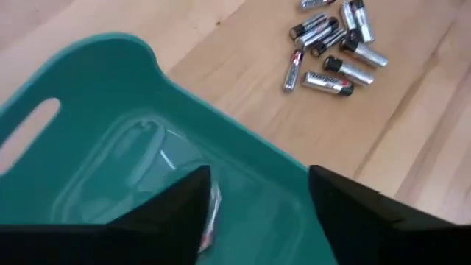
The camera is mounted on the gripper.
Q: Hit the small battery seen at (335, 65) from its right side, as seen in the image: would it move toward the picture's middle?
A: yes
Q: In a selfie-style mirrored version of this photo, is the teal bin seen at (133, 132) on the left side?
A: no
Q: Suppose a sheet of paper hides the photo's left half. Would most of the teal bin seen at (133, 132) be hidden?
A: yes
